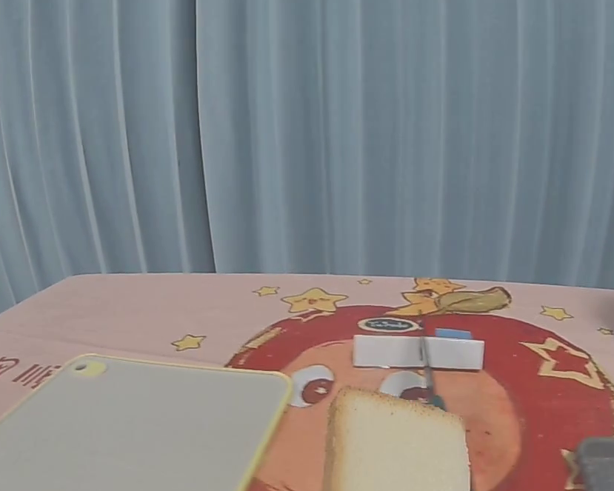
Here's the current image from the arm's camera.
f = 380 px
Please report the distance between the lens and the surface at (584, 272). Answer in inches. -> 35.9 inches from the camera.
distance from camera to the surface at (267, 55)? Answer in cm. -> That's 99.8 centimetres.
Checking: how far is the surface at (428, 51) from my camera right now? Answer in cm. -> 89.5 centimetres or so.
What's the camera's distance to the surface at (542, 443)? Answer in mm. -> About 211 millimetres from the camera.
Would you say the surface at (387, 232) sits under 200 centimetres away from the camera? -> Yes.
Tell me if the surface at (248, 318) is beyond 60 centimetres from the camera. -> No.
